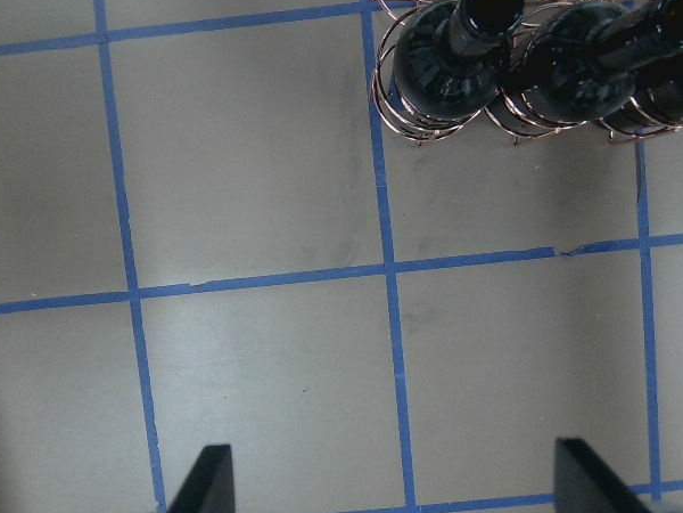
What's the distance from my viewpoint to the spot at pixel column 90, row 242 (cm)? Somewhere near 50.3cm.
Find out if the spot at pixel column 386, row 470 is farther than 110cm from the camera no
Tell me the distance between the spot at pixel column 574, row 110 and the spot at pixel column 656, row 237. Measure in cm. ~22.5cm
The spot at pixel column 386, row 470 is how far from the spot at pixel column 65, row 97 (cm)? Around 46.5cm, point to point.
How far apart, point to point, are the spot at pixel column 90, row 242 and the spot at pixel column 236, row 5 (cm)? Roughly 25.8cm in a straight line.
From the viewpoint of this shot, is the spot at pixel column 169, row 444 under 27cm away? no
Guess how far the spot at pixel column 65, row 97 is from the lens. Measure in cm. Around 49.2cm.
